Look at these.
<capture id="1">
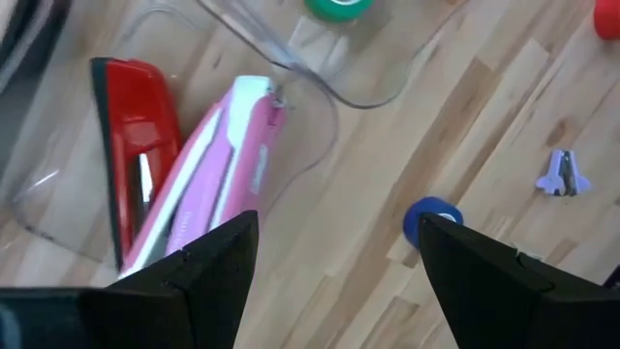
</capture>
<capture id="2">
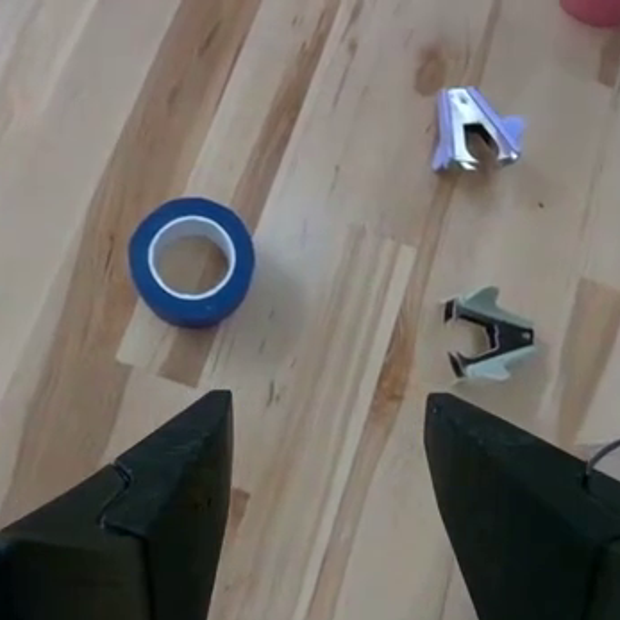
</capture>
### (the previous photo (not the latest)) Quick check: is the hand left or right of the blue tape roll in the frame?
left

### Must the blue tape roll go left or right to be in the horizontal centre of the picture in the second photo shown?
right

